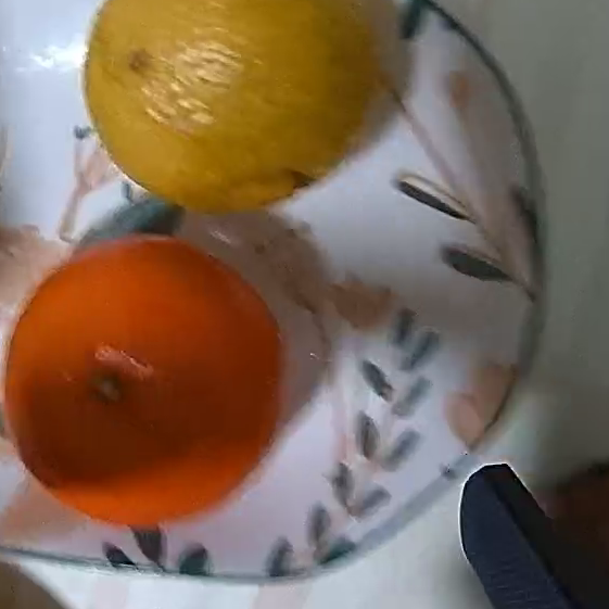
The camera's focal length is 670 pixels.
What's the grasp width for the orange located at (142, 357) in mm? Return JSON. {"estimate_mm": 54}
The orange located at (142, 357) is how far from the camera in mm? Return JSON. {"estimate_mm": 122}
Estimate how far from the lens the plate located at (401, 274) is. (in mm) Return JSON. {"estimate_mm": 156}
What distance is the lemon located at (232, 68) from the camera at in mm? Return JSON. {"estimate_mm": 109}
